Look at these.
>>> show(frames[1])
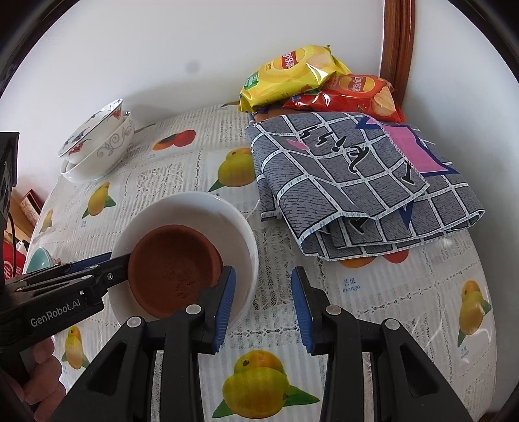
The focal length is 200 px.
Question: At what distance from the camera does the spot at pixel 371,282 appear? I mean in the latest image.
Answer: ~0.157 meters

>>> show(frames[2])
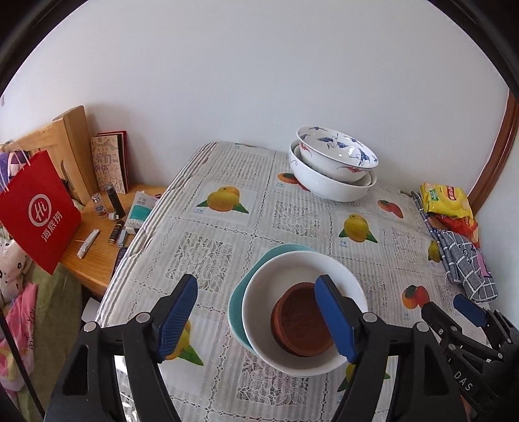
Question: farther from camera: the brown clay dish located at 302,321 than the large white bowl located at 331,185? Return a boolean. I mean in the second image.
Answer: false

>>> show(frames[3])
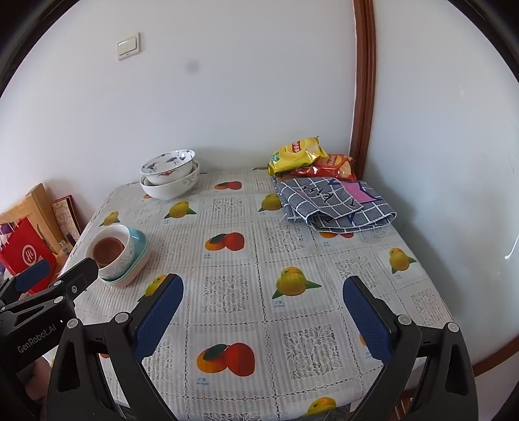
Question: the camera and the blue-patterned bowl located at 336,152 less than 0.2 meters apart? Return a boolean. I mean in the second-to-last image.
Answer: false

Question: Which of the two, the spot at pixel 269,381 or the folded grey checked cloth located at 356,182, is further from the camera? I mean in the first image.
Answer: the folded grey checked cloth located at 356,182

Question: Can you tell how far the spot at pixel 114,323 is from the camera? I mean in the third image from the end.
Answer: ~0.153 meters

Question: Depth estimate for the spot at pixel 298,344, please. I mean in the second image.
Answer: ~0.148 meters

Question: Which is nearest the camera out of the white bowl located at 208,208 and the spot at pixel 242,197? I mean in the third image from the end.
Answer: the white bowl located at 208,208

